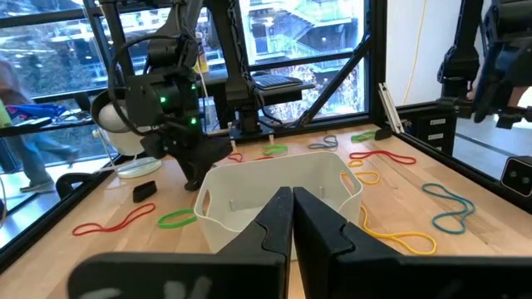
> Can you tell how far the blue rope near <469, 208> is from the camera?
36.7 centimeters
